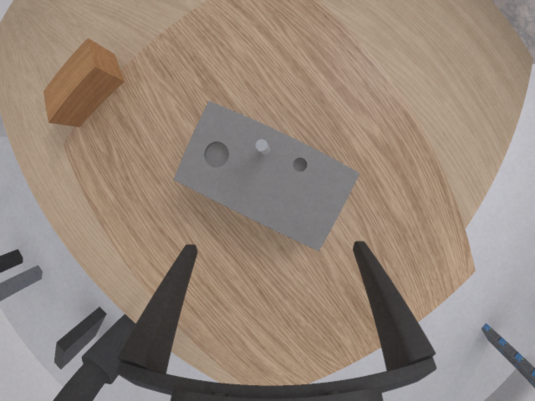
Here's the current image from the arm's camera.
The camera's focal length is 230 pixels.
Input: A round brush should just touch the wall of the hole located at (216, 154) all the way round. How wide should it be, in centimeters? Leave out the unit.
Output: 2
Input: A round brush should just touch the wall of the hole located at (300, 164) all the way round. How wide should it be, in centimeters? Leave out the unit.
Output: 1
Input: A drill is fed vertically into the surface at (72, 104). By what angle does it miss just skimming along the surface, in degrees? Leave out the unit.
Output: 0
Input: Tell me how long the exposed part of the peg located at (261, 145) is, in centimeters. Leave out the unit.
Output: 4
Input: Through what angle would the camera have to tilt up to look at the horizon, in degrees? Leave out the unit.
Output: 81
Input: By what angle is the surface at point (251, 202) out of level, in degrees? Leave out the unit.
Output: 0
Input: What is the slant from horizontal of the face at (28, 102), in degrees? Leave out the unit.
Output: 0
